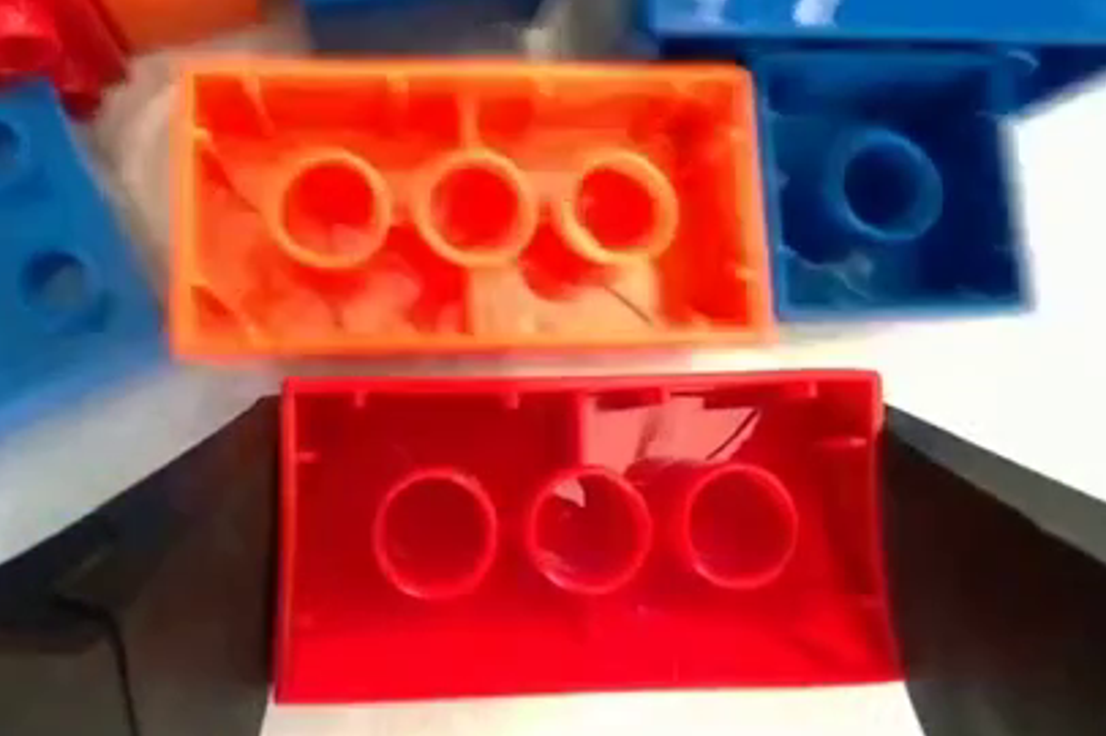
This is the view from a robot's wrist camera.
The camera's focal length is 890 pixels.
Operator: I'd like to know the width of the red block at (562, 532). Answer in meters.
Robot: 0.03 m
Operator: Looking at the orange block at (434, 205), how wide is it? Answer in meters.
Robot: 0.03 m
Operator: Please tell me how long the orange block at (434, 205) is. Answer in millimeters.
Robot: 53 mm
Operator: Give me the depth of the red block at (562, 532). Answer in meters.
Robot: 0.09 m
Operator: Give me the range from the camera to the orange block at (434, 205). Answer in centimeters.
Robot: 8 cm
